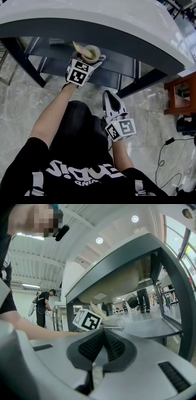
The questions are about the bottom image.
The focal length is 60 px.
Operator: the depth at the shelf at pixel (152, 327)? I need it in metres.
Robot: 0.207 metres.
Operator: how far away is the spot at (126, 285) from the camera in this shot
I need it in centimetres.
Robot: 27.0 centimetres.
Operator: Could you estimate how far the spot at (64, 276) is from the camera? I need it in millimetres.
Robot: 1655 millimetres.
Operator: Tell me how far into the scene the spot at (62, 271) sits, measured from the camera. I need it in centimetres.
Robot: 237.2 centimetres.
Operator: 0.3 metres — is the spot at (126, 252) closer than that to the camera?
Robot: Yes.
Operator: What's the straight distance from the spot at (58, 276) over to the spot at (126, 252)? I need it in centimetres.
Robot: 388.9 centimetres.
